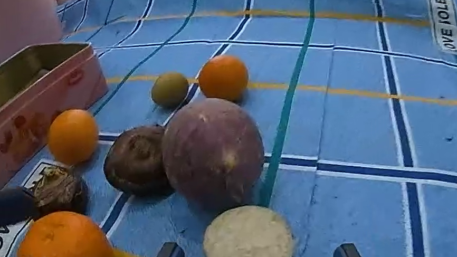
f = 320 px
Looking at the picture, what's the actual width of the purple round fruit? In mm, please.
It measures about 46 mm.
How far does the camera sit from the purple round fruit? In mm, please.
About 131 mm.
